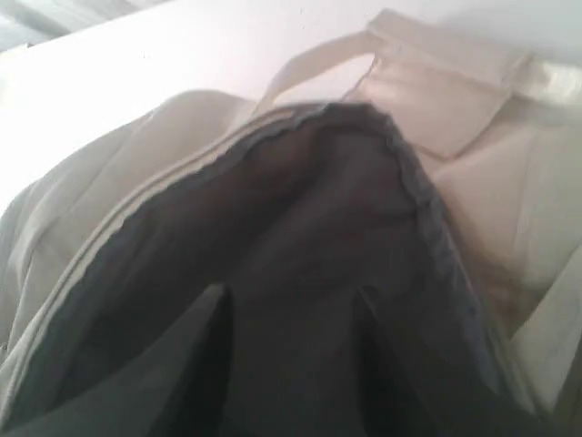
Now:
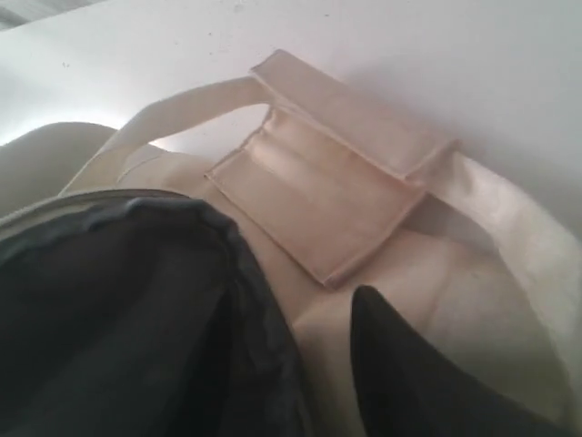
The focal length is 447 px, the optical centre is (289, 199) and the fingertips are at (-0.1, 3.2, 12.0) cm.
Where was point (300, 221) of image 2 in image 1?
[418, 124]
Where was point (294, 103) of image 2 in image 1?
[405, 42]
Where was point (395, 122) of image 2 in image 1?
[484, 47]
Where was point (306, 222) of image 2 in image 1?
[422, 124]
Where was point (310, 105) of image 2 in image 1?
[417, 43]
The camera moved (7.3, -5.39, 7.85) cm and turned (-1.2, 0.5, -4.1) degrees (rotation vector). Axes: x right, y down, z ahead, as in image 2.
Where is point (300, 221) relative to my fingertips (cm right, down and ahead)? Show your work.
Match in image 1: (418, 124)
Lens distortion: small
Without the rotation = (418, 124) rotated by (1.2, -0.5, 4.1) degrees = (420, 124)
Parallax in x = 420 - 300 = 120 px
Pixels from centre = 420 - 289 = 131 px
Depth = (focal length × move right - pixels from centre × move ahead) / parallax = (447 × 7.3 - 131 × 7.85) / 120 = (3263.1 - 1028.35) / 120 = 2234.75 / 120 = 18.6 cm
Right of the camera = (x - centre x) × depth / focal length = (300 - 289) × 18.6 / 447 = 0.5 cm
Down from the camera = (y - centre y) × depth / focal length = (221 - 199) × 18.6 / 447 = 0.9 cm
From the fingertips = (right, down, depth) - fingertips = (0.5, 0.9, 18.6) - (-0.1, 3.2, 12.0) = (0.6, -2.3, 6.6) cm
Between the fingers? no
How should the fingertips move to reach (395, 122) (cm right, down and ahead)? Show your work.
Match in image 1: (484, 47)
Lens distortion: small
Without the rotation = (484, 47) rotated by (1.2, -0.5, 4.1) degrees = (491, 51)
Parallax in x = 491 - 395 = 96 px
Pixels from centre = 491 - 289 = 202 px
Depth = (focal length × move right - pixels from centre × move ahead) / parallax = (447 × 7.3 - 202 × 7.85) / 96 = (3263.1 - 1585.7) / 96 = 1677.4 / 96 = 17.5 cm
Right of the camera = (x - centre x) × depth / focal length = (395 - 289) × 17.5 / 447 = 4.1 cm
Down from the camera = (y - centre y) × depth / focal length = (122 - 199) × 17.5 / 447 = -3.0 cm
From the fingertips = (right, down, depth) - fingertips = (4.1, -3.0, 17.5) - (-0.1, 3.2, 12.0) = (4.2, -6.2, 5.5) cm
Between the fingers? no
